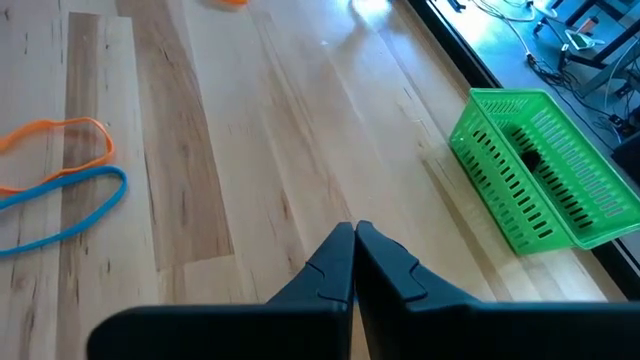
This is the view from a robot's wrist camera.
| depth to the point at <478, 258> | 25.8 cm |
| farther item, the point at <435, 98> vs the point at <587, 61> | the point at <587, 61> |
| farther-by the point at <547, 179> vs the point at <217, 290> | 14.2 cm |
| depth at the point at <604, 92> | 260.1 cm |
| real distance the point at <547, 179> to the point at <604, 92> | 312.4 cm |
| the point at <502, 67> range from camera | 236.7 cm |
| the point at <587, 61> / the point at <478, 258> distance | 328.6 cm |
